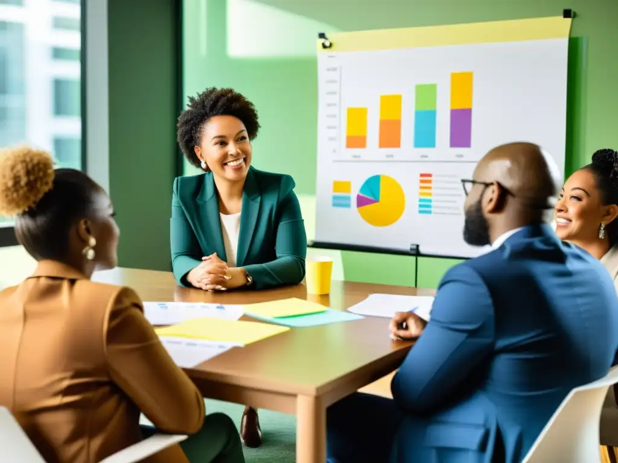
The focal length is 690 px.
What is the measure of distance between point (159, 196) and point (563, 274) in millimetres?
3416

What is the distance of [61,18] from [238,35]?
1012mm

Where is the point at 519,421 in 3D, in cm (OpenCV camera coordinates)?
(42, 38, 139)

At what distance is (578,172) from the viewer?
2254mm

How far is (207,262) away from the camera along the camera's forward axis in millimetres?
2283

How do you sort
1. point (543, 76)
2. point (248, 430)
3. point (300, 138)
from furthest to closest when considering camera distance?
point (300, 138), point (543, 76), point (248, 430)

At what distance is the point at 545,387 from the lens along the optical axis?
138 centimetres

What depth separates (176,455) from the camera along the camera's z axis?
4.54 ft

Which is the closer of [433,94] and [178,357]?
[178,357]

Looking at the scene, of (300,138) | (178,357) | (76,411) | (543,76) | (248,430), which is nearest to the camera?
(76,411)

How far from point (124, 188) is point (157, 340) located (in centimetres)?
311

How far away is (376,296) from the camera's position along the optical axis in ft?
7.13

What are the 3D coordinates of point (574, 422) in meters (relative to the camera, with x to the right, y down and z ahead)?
(0.51, 0.37, 1.34)

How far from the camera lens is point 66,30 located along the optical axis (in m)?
3.94

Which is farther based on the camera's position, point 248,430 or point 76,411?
point 248,430

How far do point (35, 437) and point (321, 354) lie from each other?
1.92 ft

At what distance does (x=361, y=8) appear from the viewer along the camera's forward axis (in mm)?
3824

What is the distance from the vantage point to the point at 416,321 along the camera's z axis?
1.65 metres

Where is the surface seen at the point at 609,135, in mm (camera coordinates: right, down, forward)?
(1425, -453, 3289)

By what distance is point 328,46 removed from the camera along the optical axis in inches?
153

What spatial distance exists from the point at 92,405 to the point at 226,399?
0.91ft

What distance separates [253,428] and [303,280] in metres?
0.66

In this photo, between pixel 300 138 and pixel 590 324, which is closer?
pixel 590 324
